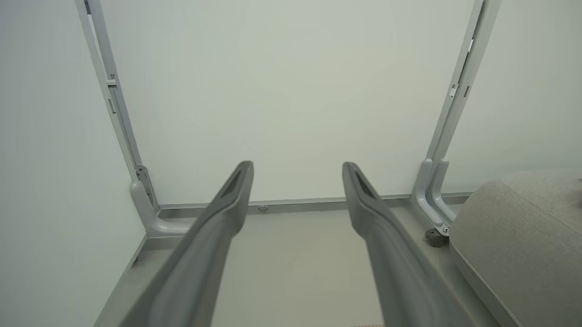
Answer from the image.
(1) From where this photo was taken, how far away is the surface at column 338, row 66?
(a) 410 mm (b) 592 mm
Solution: b
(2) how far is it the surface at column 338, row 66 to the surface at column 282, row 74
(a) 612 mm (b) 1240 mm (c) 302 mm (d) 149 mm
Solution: d
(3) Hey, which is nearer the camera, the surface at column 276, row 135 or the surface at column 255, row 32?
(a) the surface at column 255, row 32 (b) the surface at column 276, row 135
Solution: a
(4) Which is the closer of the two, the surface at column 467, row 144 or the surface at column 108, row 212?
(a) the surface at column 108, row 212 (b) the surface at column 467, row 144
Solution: a
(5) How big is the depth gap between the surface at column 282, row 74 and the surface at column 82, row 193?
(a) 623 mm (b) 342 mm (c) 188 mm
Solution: c
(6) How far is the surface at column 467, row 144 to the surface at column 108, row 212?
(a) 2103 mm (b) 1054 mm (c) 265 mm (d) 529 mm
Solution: b
